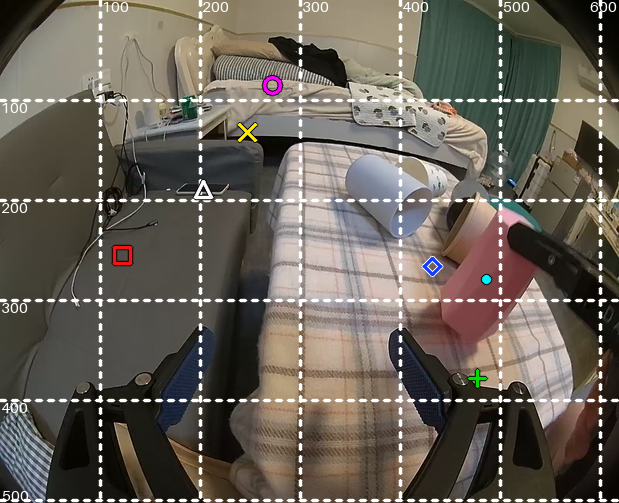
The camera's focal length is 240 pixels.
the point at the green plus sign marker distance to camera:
5.8 in
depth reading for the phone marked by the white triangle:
26.7 in
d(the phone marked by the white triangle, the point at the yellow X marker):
31.4 in
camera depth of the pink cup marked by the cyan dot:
5.1 in
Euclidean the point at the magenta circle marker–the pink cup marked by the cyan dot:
57.1 in
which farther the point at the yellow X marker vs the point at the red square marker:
the point at the yellow X marker
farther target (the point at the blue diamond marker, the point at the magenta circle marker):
the point at the magenta circle marker
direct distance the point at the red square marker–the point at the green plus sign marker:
27.3 in
